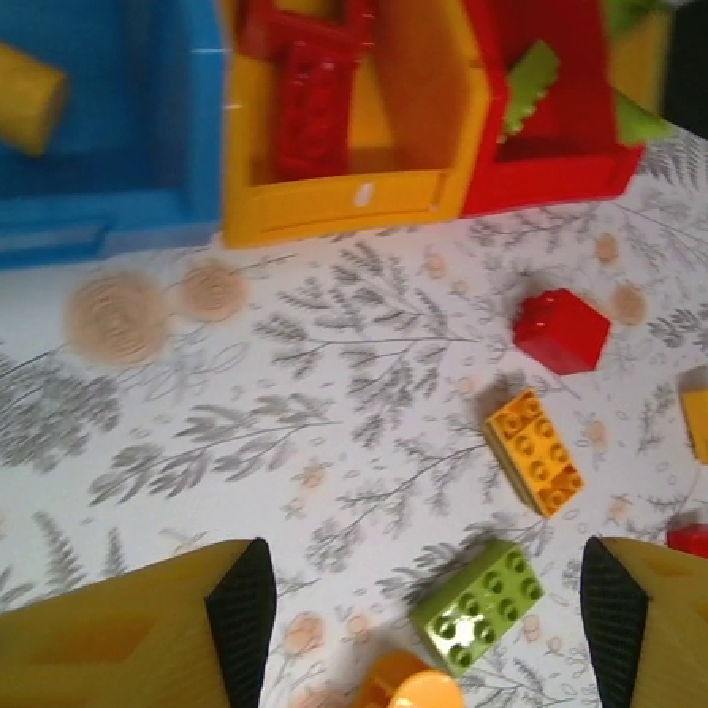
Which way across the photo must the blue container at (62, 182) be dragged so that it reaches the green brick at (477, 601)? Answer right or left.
Right
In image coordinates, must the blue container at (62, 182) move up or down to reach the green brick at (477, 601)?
Down
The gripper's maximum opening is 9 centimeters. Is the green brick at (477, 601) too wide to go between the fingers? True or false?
False
